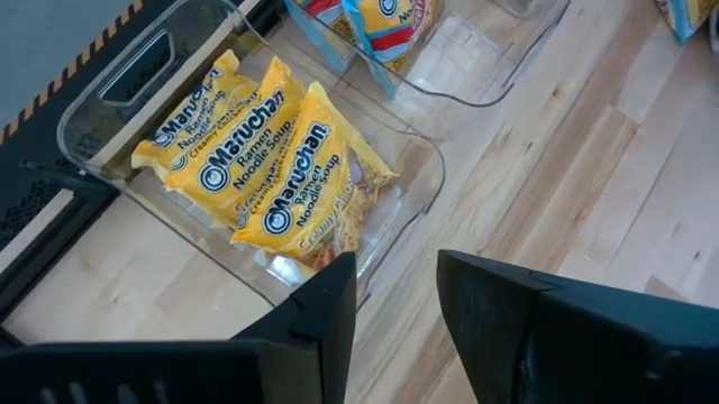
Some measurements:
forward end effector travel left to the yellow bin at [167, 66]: 0.25 meters
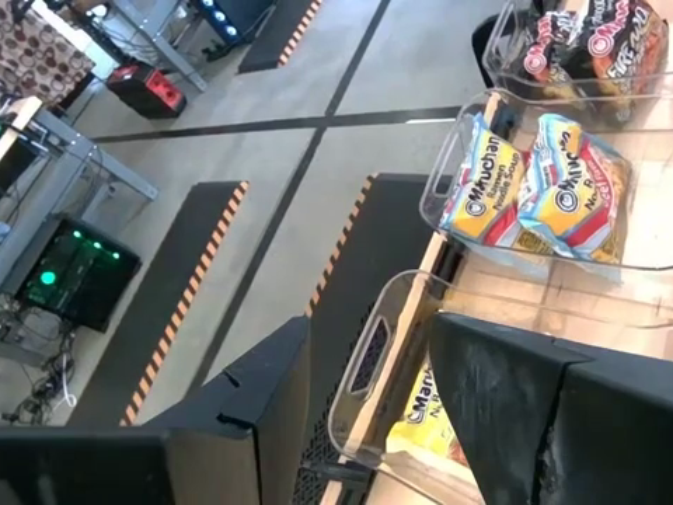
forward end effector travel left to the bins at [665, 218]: 0.31 meters
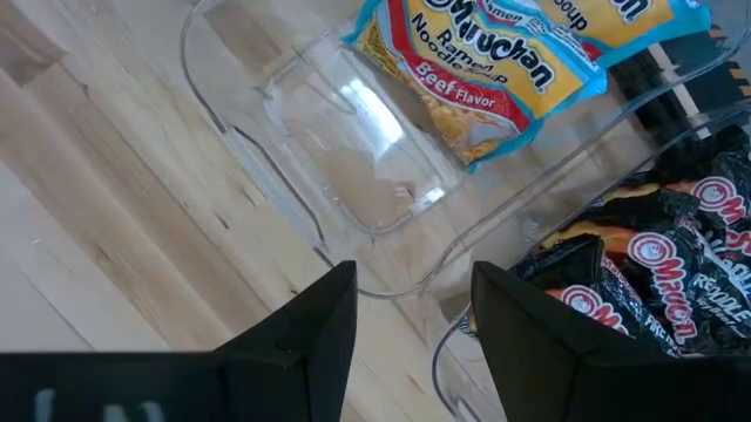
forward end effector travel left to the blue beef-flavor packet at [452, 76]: 0.14 meters
